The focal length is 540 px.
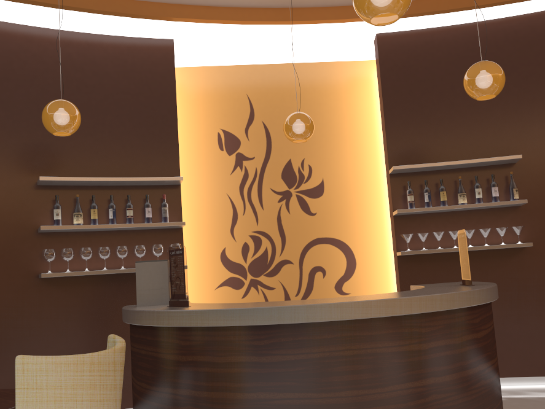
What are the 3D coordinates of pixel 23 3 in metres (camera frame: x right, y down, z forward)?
(-2.26, -1.82, 4.93)

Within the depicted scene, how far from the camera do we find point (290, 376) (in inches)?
120

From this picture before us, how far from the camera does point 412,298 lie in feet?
10.3

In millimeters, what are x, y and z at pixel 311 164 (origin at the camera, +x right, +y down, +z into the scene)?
(469, -473, 6513)

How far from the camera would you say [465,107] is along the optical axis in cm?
579

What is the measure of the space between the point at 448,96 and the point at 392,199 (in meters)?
1.26

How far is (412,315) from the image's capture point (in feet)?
10.4

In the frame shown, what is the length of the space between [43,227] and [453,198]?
4.02m

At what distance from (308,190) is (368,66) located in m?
1.72

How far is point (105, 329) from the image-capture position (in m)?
5.15

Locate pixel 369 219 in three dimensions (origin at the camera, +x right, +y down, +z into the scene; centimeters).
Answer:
(115, 18, 649)

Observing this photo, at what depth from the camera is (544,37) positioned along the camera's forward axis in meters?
5.69

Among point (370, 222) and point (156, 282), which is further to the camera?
point (370, 222)

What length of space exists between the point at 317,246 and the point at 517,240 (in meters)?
2.13

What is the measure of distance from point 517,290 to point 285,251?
8.15ft

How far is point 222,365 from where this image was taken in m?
3.16

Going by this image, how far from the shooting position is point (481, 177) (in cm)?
568

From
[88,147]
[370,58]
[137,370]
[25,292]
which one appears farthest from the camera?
[370,58]

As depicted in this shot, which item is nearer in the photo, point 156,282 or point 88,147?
point 156,282

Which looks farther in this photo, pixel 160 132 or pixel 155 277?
pixel 160 132

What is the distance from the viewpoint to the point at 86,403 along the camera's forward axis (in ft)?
7.77

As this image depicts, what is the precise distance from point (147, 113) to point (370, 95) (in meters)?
2.75

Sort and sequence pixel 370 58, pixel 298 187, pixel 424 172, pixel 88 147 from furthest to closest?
pixel 370 58 → pixel 298 187 → pixel 424 172 → pixel 88 147
